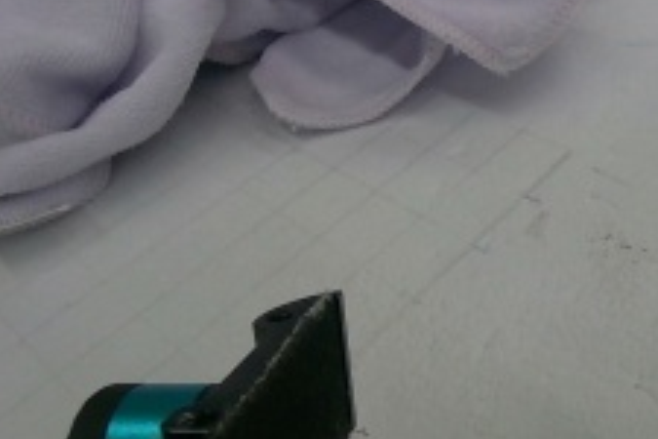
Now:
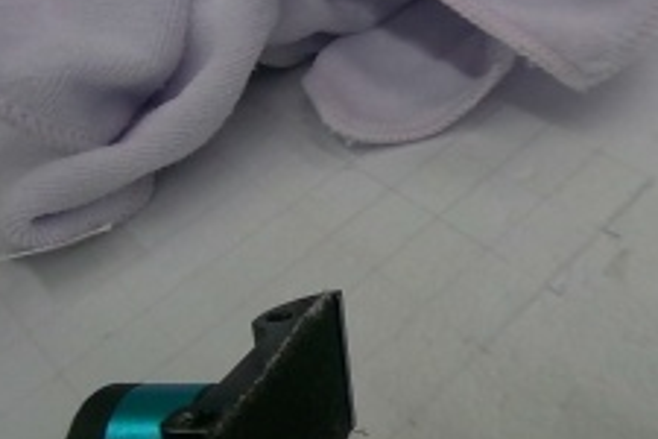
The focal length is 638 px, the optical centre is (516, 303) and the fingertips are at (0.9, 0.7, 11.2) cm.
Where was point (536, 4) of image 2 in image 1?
out of view
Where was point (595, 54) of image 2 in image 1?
[513, 40]
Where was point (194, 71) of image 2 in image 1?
[146, 62]
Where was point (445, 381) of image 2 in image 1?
[381, 329]
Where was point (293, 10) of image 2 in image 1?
[239, 8]
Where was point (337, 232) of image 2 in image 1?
[284, 207]
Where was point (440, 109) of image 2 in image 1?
[378, 97]
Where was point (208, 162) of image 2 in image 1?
[162, 150]
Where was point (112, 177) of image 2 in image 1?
[70, 159]
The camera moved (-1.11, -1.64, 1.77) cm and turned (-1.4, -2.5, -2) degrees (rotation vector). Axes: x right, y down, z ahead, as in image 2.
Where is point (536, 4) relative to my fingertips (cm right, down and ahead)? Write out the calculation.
In image 1: out of view, so can't triangulate
Estimated depth ≈ 18.2 cm
Right of the camera = (x − centre x) × depth / focal length = (536 − 516) × 18.2 / 638 = 0.6 cm
Down from the camera = (y − centre y) × depth / focal length = (4 − 303) × 18.2 / 638 = -8.5 cm
Offset = (right, down, depth) − fingertips = (0.6, -8.5, 18.2) − (0.9, 0.7, 11.2) = (-0.3, -9.2, 7.0) cm
Between the fingers? no
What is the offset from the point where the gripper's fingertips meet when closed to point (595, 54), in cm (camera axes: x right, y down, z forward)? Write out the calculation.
In image 1: (513, 40)
Lens distortion: small
Corrected for the turn = (513, 40) rotated by (1.4, 2.5, 2) degrees = (551, 22)
Shift in x = 551 − 595 = -44 px
Pixels from centre = 551 − 516 = 35 px
Depth = (focal length × move right − pixels from centre × move ahead) / shift = (638 × (-1.11) − 35 × 1.77) / (-44) = (-708.18 − 61.95) / (-44) = -770.13 / (-44) = 17.5 cm
Right of the camera = (x − centre x) × depth / focal length = (595 − 516) × 17.5 / 638 = 2.2 cm
Down from the camera = (y − centre y) × depth / focal length = (54 − 303) × 17.5 / 638 = -6.8 cm
Offset = (right, down, depth) − fingertips = (2.2, -6.8, 17.5) − (0.9, 0.7, 11.2) = (1.3, -7.5, 6.3) cm
Between the fingers? no
